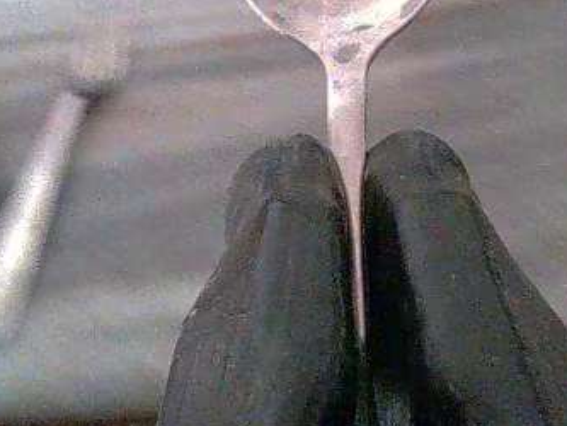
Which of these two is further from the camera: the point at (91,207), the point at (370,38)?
The point at (91,207)

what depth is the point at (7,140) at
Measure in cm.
~28.5 cm

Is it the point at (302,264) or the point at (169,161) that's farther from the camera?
The point at (169,161)

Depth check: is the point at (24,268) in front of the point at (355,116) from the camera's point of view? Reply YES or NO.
NO

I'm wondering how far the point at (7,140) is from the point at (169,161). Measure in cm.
~7.3 cm

